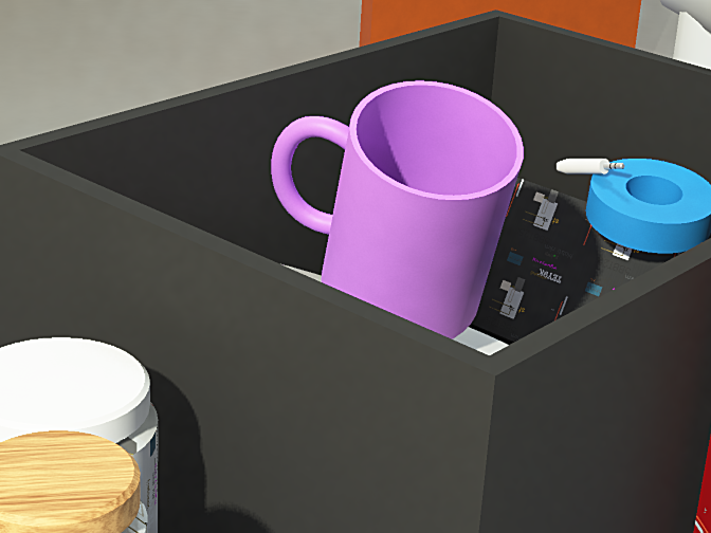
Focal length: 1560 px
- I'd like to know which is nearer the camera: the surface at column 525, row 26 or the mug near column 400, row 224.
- the mug near column 400, row 224
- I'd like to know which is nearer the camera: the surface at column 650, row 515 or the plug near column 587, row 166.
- the surface at column 650, row 515
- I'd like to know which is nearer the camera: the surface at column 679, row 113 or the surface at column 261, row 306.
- the surface at column 261, row 306
